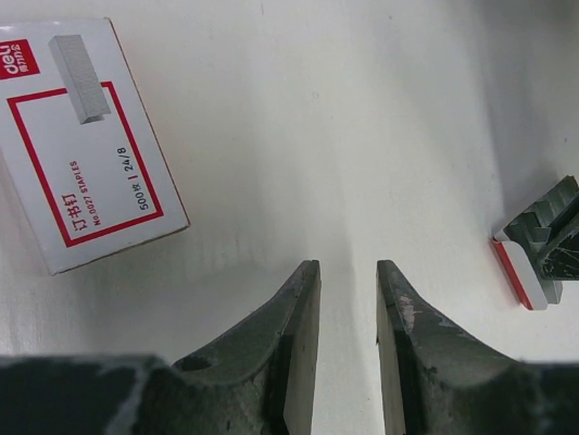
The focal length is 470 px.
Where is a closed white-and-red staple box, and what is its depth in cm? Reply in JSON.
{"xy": [65, 140], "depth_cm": 12.9}
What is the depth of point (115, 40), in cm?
14.0
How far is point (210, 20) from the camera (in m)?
0.17
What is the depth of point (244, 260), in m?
0.16
